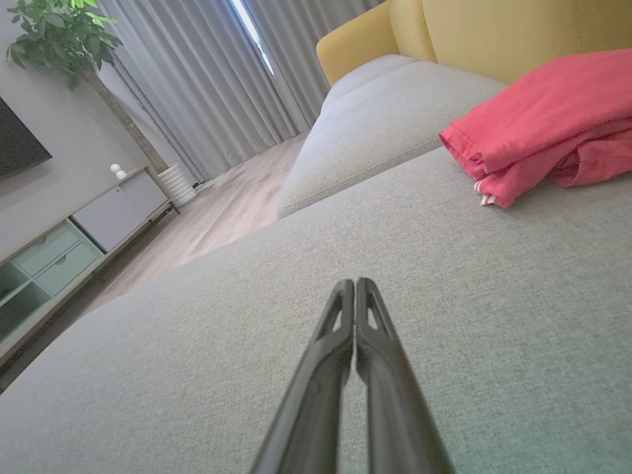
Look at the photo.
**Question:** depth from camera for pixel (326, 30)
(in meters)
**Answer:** 3.251 m

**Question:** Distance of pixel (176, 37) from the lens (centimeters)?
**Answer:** 346.9 cm

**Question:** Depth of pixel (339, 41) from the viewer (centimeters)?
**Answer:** 252.1 cm

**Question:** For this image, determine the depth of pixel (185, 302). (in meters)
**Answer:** 0.383 m

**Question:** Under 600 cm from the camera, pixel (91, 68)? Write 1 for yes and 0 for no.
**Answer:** 1

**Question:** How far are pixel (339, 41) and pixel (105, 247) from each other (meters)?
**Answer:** 2.231 m

